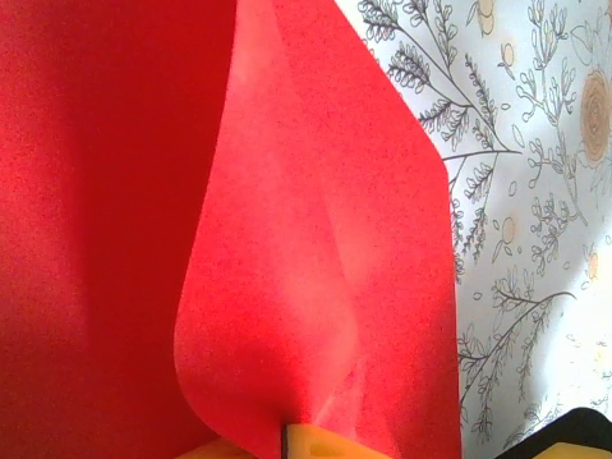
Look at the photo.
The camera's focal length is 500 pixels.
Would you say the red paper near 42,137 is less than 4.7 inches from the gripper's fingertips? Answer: yes
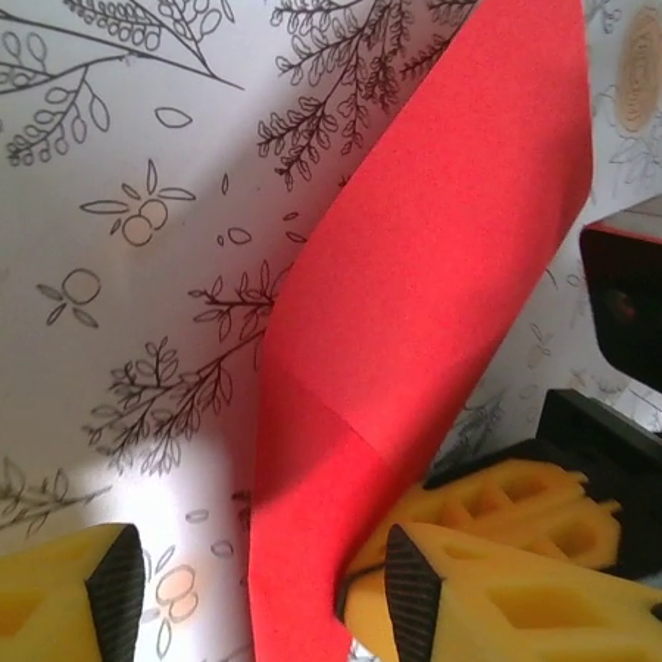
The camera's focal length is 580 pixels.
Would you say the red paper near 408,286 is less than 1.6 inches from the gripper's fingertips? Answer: no
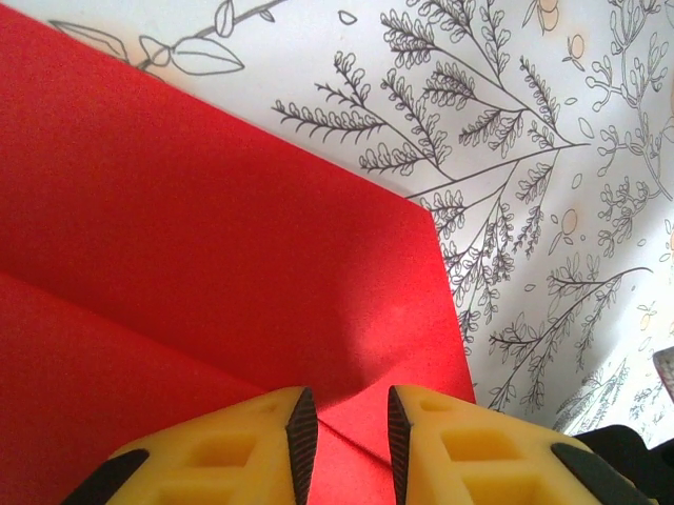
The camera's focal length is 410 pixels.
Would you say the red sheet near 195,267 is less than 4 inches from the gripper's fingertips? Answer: yes
